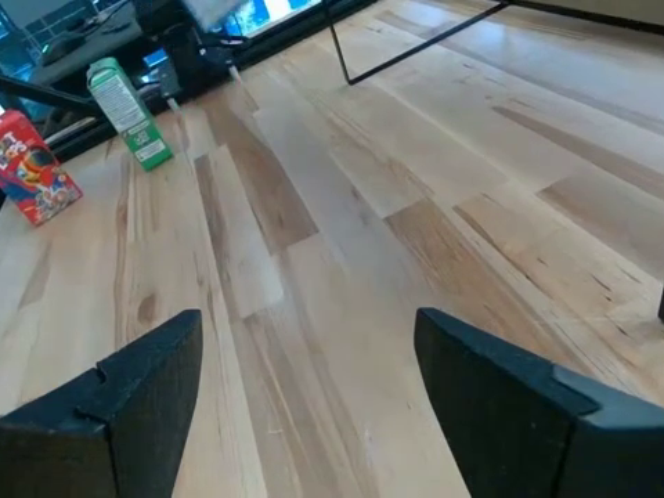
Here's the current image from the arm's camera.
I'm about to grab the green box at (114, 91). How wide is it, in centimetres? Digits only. 4.4
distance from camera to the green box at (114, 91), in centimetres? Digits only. 50.4
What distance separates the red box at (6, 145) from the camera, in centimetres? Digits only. 52.4
